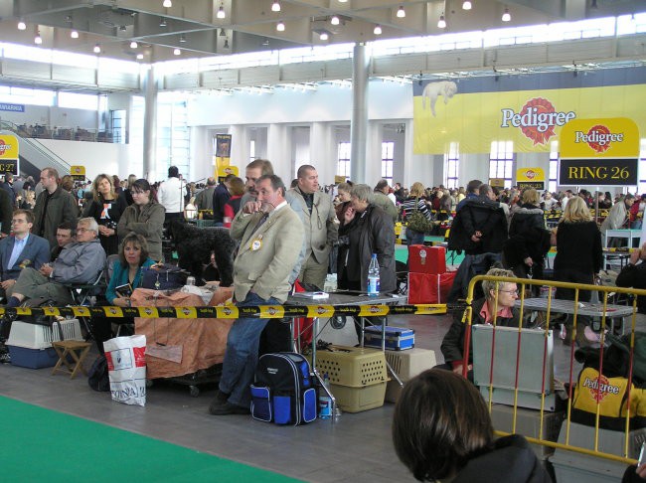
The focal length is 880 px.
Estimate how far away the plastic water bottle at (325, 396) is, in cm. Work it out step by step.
Edge pixels: (324, 374), (326, 419)
True span ≈ 30.5 cm
Span in pixels = sqrt((326 - 324)^2 + (419 - 374)^2) = 45 px
Distance = focal length * true span / span in pixels = 880 * 30.5 / 45 = 596.4 cm
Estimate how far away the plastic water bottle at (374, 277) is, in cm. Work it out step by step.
Edge pixels: (374, 253), (373, 295)
True span ≈ 32.5 cm
Span in pixels = sqrt((374 - 373)^2 + (295 - 253)^2) = 42 px
Distance = focal length * true span / span in pixels = 880 * 32.5 / 42 = 681.0 cm
